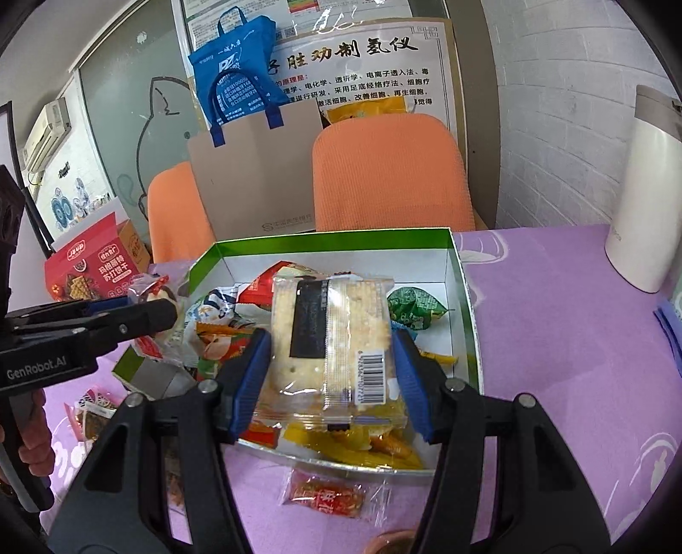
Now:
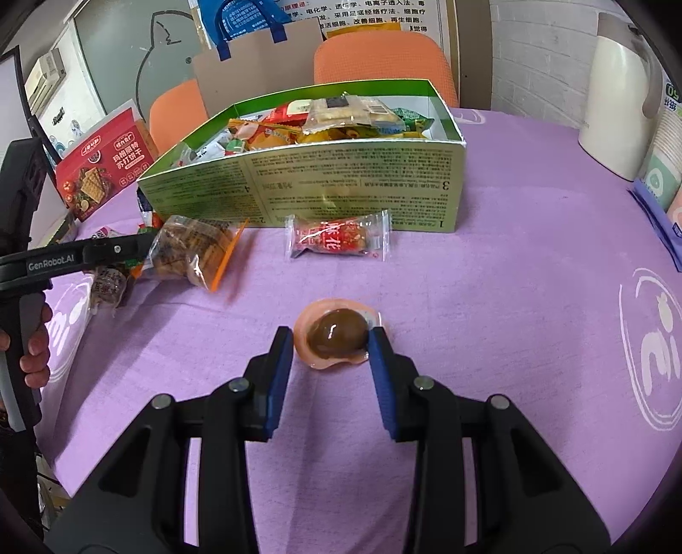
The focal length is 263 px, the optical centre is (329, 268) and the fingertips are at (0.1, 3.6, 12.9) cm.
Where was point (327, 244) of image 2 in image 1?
[320, 507]
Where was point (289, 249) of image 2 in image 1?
[281, 497]
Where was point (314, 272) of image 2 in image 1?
[304, 524]
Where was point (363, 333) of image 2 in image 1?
out of view
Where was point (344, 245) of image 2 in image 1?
[336, 511]
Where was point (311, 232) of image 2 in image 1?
[306, 495]
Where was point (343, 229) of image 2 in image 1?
[338, 498]
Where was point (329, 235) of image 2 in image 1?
[323, 501]
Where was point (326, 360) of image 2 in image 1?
out of view
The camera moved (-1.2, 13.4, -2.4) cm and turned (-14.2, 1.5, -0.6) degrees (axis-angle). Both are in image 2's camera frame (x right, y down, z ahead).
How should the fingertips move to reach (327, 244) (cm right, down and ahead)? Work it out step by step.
Same point in image 1: (320, 507)
Lens distortion: too large to triangulate
Depth by eye ≈ 16.5 cm
Right of the camera = (x - centre x) · depth / focal length = (327 - 329) · 16.5 / 263 = -0.1 cm
Down from the camera = (y - centre y) · depth / focal length = (244 - 268) · 16.5 / 263 = -1.5 cm
From the fingertips = (right, down, depth) - fingertips = (-0.1, -1.5, 16.5) - (0.1, 3.6, 12.9) = (-0.2, -5.1, 3.6) cm
Would the fingertips close on that exact spot? no
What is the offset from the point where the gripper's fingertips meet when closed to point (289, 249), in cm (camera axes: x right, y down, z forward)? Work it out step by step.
Same point in image 1: (281, 497)
Lens distortion: too large to triangulate
Depth by eye ≈ 17.7 cm
Right of the camera = (x - centre x) · depth / focal length = (289 - 329) · 17.7 / 263 = -2.7 cm
Down from the camera = (y - centre y) · depth / focal length = (249 - 268) · 17.7 / 263 = -1.3 cm
From the fingertips = (right, down, depth) - fingertips = (-2.7, -1.3, 17.7) - (0.1, 3.6, 12.9) = (-2.8, -4.9, 4.8) cm
Would the fingertips close on that exact spot? no
